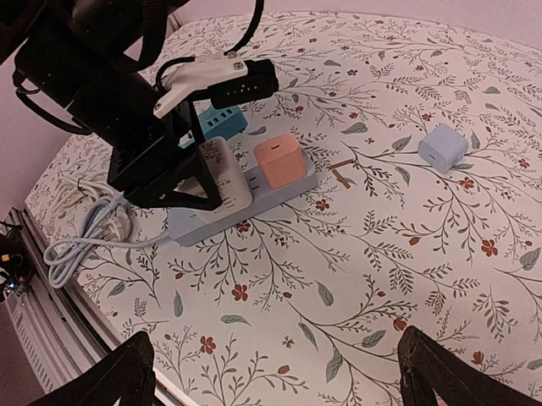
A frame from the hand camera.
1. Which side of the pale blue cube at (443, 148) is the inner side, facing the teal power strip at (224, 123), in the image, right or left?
Left
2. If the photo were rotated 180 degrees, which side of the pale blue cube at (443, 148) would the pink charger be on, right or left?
Right
